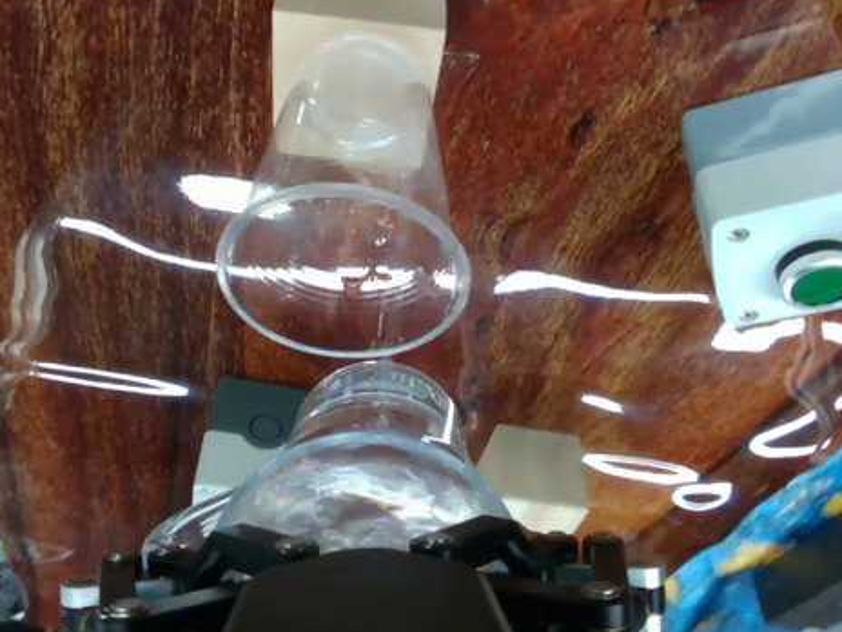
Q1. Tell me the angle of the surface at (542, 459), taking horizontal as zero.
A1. 87 deg

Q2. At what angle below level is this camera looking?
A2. 40 deg

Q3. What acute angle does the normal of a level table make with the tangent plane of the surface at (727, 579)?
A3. 90 deg

